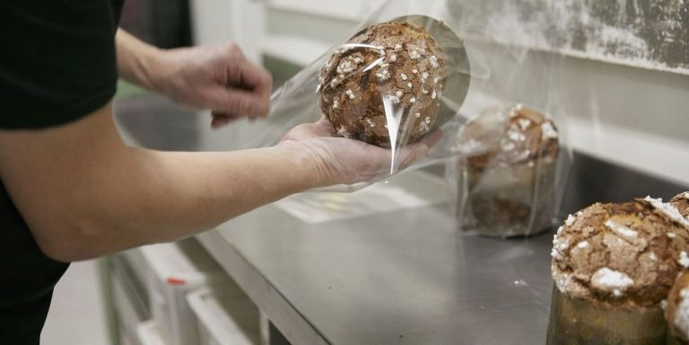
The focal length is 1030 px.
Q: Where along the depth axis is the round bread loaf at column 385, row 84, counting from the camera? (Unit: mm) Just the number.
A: 1071
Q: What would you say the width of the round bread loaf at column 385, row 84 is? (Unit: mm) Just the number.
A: 137
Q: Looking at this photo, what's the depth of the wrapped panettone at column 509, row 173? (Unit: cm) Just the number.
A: 129.3
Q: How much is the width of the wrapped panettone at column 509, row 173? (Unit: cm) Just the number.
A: 12.4
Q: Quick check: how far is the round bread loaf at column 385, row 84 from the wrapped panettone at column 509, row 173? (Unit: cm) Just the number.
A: 29.1
